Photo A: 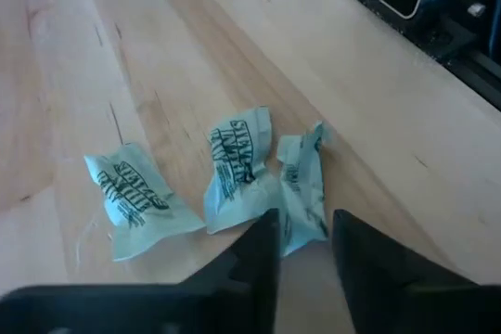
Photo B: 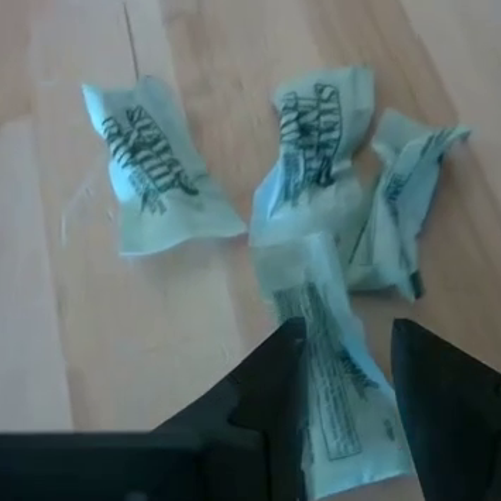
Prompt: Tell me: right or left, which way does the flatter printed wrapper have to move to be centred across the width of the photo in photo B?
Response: right

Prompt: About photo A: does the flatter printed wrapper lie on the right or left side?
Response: left

